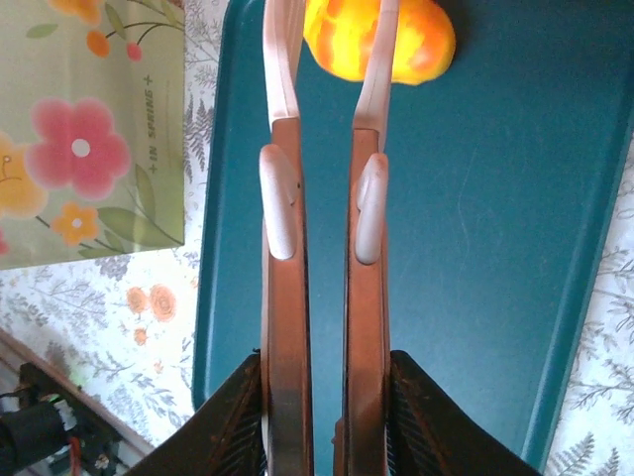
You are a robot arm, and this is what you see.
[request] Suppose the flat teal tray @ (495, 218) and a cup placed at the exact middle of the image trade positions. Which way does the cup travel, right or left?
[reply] Right
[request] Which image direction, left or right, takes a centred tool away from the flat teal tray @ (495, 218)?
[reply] Left
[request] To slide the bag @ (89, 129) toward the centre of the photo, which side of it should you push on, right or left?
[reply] Left
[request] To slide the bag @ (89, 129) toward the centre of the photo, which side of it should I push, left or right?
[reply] Left
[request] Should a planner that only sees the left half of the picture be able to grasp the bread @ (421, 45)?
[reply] No
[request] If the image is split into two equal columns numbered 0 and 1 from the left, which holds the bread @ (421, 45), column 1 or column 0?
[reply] Column 1
